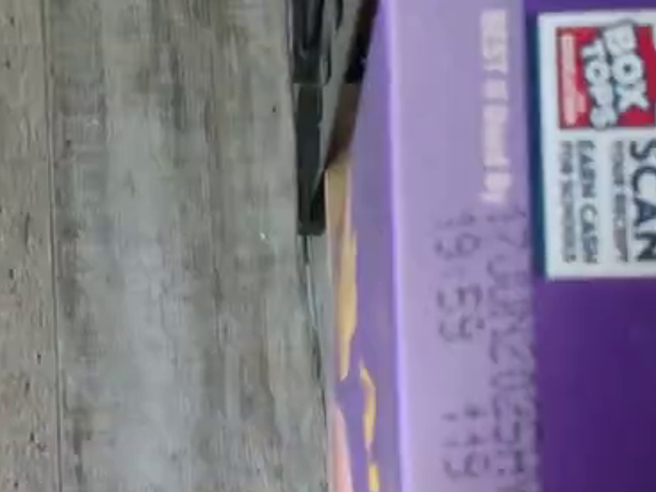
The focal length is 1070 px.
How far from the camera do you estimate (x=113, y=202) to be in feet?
1.214

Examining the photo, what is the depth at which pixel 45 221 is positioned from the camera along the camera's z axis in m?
0.367

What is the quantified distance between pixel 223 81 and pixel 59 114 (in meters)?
0.058

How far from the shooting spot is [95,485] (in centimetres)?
35.5

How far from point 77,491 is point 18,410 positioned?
0.034m

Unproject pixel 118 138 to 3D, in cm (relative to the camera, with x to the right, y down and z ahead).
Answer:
(-7.3, -3.7, 37.3)

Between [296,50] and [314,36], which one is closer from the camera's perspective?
[314,36]

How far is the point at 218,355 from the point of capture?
0.365 metres

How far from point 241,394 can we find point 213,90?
0.351ft

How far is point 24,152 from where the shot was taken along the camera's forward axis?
14.57 inches

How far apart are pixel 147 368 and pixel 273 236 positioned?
6.3 cm

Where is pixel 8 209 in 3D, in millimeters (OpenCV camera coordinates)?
(-110, -13, 367)

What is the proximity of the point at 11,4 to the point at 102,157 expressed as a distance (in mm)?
63

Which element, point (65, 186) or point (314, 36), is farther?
point (65, 186)

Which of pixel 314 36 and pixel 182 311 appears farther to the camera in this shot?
pixel 182 311

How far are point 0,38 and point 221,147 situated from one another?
85 mm

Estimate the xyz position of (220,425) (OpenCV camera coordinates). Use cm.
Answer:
(-3.7, 6.1, 36.1)

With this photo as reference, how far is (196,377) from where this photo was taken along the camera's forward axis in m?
0.363

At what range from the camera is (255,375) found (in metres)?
0.365

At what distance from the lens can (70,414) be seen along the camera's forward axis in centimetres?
35.8

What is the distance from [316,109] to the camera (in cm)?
34.9
